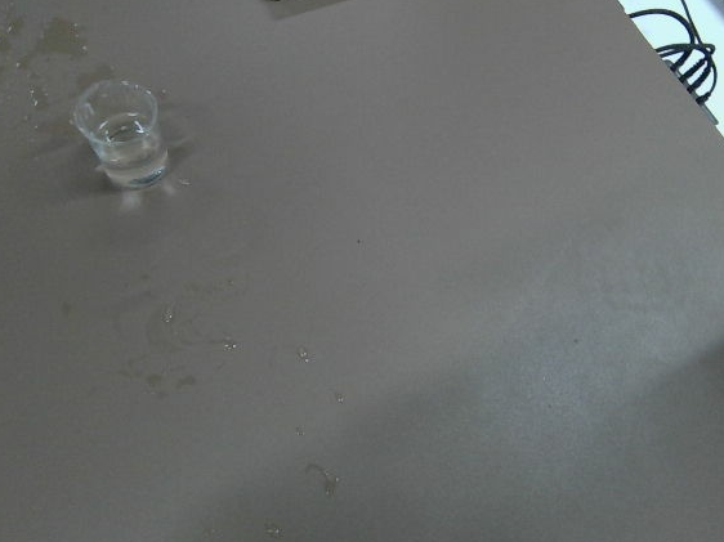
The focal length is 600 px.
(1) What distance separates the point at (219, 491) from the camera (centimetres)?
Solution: Looks like 36.7 centimetres.
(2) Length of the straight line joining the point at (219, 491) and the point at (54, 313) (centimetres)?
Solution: roughly 15.6 centimetres
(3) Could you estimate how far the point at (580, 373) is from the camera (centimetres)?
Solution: 42.3 centimetres or so.
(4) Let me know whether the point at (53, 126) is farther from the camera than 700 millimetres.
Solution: nope
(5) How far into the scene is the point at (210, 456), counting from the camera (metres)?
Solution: Somewhere near 0.373 metres.
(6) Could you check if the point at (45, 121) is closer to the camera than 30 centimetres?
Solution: nope
